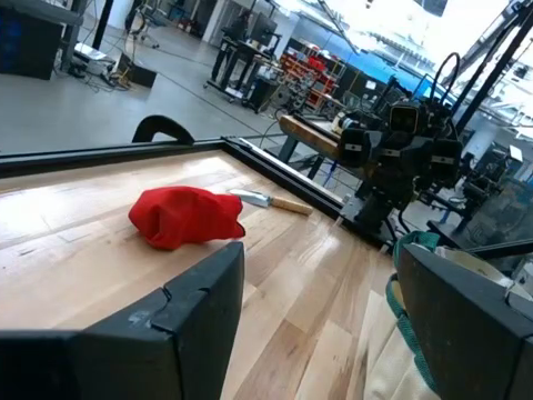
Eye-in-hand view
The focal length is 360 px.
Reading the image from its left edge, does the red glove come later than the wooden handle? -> No
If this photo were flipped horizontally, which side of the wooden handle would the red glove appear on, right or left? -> Right
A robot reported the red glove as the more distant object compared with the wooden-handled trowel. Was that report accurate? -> No
